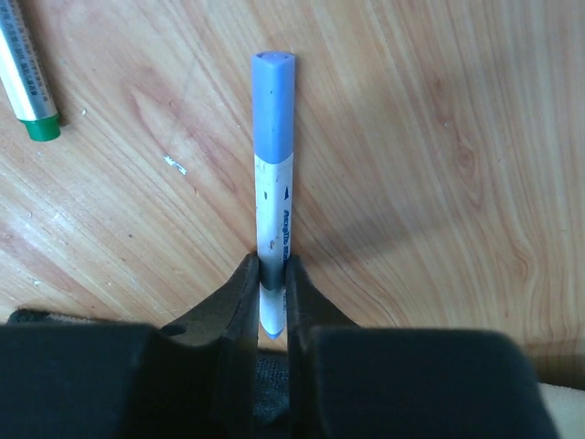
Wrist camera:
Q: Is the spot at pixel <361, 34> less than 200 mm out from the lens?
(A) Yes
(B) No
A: (A)
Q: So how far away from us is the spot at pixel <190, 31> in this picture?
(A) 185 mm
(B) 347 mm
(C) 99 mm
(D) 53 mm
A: (C)
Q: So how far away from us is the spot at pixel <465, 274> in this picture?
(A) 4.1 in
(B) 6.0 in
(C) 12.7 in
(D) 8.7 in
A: (B)
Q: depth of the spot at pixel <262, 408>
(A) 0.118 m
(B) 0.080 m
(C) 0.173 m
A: (C)
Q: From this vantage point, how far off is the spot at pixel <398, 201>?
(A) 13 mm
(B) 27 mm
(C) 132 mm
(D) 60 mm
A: (C)
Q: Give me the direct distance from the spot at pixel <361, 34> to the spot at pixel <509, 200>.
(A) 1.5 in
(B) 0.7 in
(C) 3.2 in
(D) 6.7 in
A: (C)
